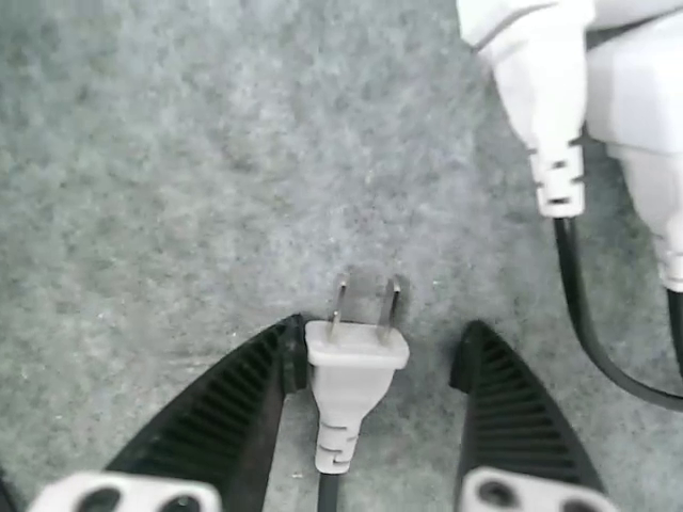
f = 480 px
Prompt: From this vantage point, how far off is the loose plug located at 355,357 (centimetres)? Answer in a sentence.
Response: The camera sees the loose plug located at 355,357 at a depth of 12 cm.

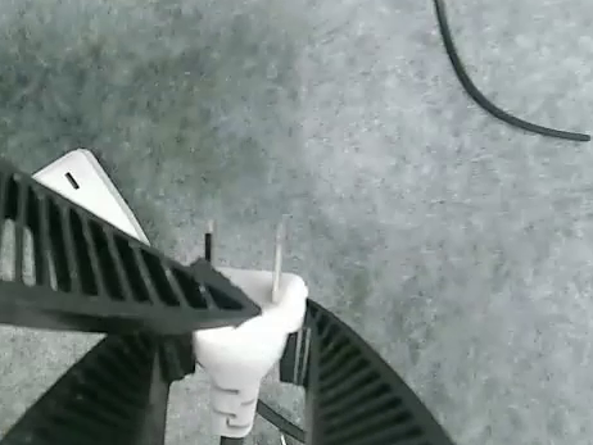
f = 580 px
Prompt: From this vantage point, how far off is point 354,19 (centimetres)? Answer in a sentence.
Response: The camera sees point 354,19 at a depth of 26 cm.

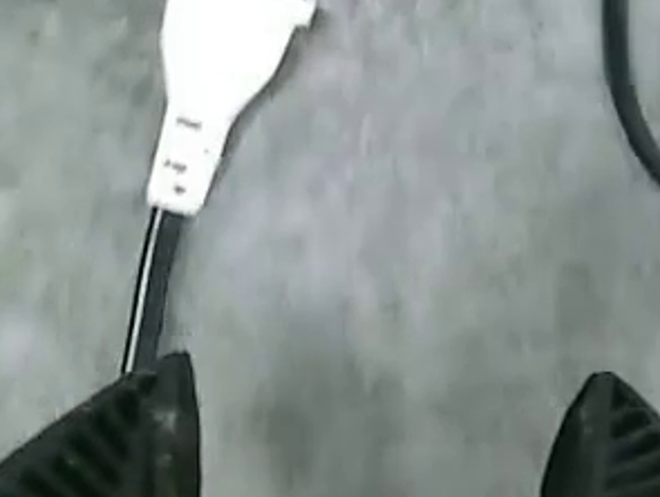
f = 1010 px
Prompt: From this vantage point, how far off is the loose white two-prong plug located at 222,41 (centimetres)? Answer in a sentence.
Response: The camera sees the loose white two-prong plug located at 222,41 at a depth of 17 cm.

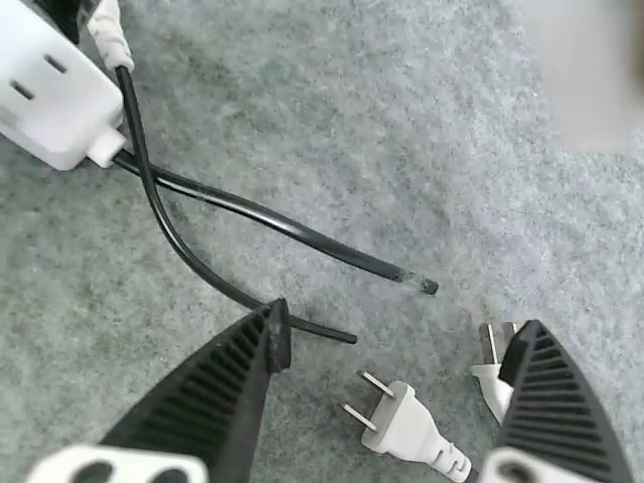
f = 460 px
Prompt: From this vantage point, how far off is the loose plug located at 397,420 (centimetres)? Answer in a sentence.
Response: The camera sees the loose plug located at 397,420 at a depth of 15 cm.

